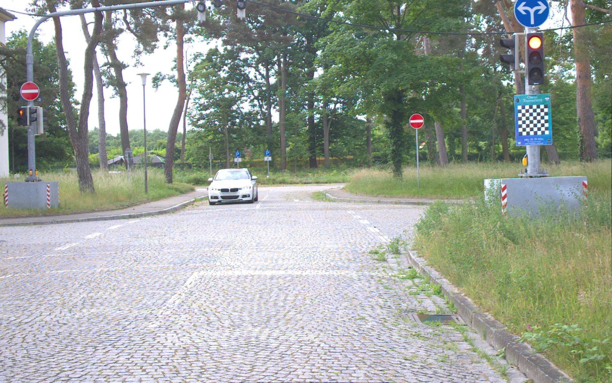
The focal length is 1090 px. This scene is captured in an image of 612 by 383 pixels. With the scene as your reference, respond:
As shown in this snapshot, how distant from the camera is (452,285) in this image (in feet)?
42.6

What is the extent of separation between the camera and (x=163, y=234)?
2374cm

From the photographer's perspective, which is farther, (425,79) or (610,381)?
(425,79)

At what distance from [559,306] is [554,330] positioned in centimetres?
100

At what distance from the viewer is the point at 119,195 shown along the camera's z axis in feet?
135

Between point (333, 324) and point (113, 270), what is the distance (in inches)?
264

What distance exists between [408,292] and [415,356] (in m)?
4.43

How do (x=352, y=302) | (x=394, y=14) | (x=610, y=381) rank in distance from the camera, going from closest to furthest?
1. (x=610, y=381)
2. (x=352, y=302)
3. (x=394, y=14)

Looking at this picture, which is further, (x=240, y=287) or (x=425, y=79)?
(x=425, y=79)

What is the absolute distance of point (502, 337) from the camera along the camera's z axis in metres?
9.48

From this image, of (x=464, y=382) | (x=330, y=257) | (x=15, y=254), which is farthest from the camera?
(x=15, y=254)

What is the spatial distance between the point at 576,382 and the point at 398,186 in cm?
3947

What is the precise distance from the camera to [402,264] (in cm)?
1664

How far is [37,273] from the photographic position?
1645 cm

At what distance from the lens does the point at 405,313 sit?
11456 millimetres

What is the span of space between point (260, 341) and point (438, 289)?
4.55 meters

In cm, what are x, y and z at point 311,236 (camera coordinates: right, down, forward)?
(16, 98, 2191)

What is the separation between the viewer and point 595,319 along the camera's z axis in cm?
842

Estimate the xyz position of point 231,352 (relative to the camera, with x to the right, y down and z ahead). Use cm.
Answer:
(-58, 130, 871)

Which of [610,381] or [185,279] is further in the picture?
[185,279]

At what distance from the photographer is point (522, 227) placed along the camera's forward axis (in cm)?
1474

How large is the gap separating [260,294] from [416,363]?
4356 mm

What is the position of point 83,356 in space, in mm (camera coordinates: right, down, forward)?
(-1733, 1317, 8581)
